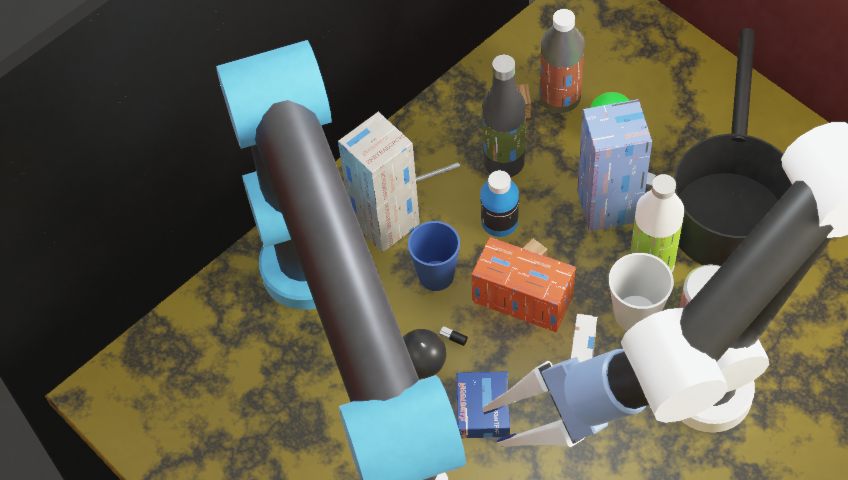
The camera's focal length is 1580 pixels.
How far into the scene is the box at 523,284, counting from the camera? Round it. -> About 7 ft.
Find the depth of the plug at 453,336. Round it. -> About 7 ft.
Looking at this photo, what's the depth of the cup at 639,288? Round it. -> About 7 ft.
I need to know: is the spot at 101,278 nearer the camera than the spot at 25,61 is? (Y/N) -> N.
